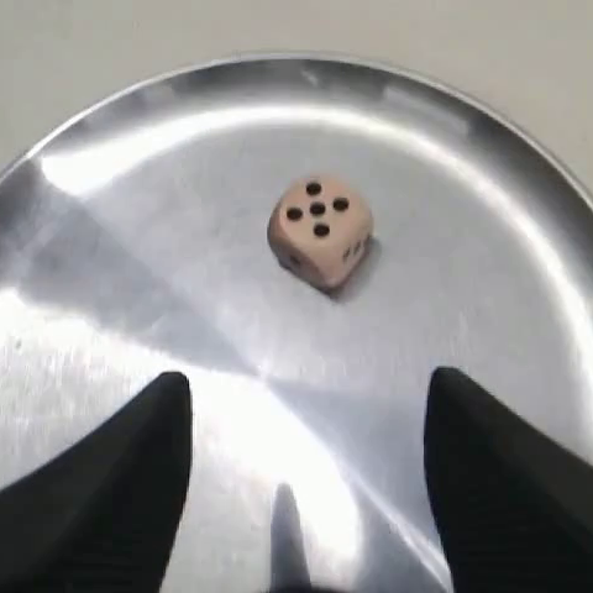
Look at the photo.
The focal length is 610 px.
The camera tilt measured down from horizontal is 67 degrees.
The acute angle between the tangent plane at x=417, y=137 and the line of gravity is 74 degrees.
